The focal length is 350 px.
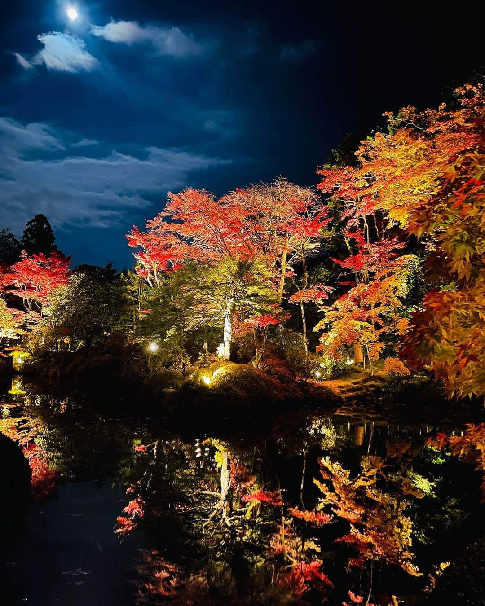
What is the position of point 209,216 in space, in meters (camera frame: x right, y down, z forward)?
(-1.46, -3.83, 15.64)

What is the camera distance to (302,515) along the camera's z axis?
14.8ft

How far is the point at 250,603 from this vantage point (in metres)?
2.89

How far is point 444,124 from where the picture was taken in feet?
33.8

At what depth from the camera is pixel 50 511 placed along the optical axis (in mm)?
4527

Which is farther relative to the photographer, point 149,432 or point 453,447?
point 149,432

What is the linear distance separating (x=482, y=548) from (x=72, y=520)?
15.4 feet

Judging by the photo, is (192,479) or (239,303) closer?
(192,479)

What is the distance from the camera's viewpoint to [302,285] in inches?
771

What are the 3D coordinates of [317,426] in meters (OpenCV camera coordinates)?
(2.06, 3.39, 9.69)

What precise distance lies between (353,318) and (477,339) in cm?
1062

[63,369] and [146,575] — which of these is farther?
[63,369]

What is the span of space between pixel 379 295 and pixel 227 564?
11.4 meters

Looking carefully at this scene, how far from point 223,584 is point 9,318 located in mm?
22031

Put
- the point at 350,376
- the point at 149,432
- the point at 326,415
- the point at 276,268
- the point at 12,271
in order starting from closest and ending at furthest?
the point at 149,432 → the point at 326,415 → the point at 350,376 → the point at 276,268 → the point at 12,271

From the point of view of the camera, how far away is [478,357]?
300cm

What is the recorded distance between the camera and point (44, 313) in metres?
23.2

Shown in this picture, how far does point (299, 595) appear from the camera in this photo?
119 inches

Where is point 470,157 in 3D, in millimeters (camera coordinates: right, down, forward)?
(2187, -1396, 3385)

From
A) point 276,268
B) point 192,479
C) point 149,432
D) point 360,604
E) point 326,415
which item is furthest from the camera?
point 276,268

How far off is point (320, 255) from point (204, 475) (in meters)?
20.0

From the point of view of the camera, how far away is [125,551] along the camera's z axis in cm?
367

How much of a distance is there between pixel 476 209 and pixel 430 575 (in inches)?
135
